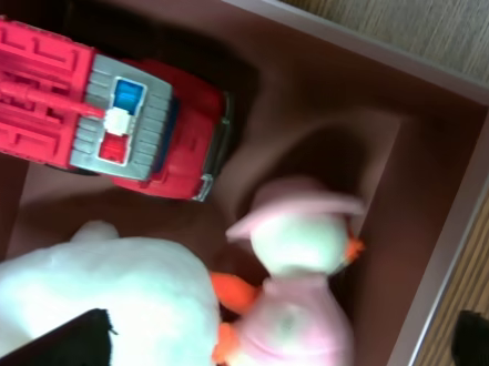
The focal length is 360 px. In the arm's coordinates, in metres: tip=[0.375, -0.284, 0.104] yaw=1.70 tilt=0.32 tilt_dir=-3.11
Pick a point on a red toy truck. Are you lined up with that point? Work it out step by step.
Red toy truck: pixel (84, 112)
Going straight down, the gripper lands at: (276, 251)
Offset right in the image ≈ -0.067 m
Offset up in the image ≈ 0.059 m
Image right, in the arm's axes = (cos(yaw), sin(yaw)) = (cos(1.70), sin(1.70)) = (-0.129, 0.992)
Image up, in the arm's axes = (-sin(yaw), cos(yaw)) = (-0.992, -0.129)
Move = offset right × image right + offset up × image up = -0.067 × (-0.129, 0.992) + 0.059 × (-0.992, -0.129) = (-0.050, -0.074) m
New position = tip + move = (0.375, -0.284) + (-0.050, -0.074) = (0.325, -0.358) m
Length of the move = √((-0.050)² + (-0.074)²) = 0.089 m
Lined up (within 0.02 m)? 0.089 ≥ 0.02, so no
